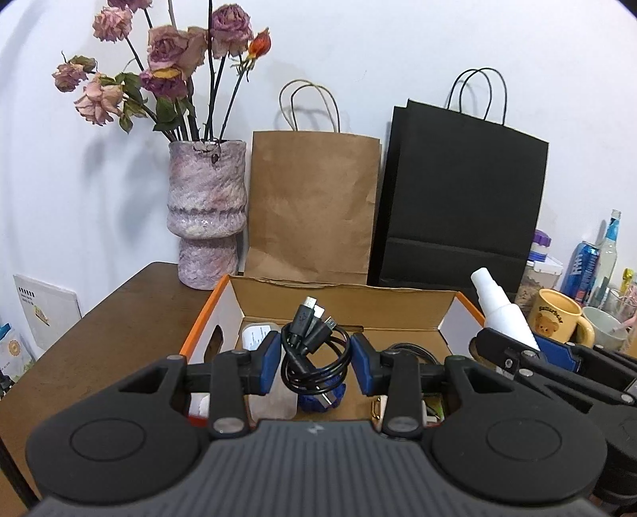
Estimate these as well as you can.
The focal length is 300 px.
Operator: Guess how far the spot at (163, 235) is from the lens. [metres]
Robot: 0.563 m
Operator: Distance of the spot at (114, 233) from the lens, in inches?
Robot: 22.5 in
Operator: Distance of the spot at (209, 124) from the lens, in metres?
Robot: 0.359 m
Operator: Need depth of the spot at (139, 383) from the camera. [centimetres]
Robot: 7.5 cm
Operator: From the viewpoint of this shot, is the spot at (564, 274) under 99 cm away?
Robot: yes
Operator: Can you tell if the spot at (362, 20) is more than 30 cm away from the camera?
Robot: yes
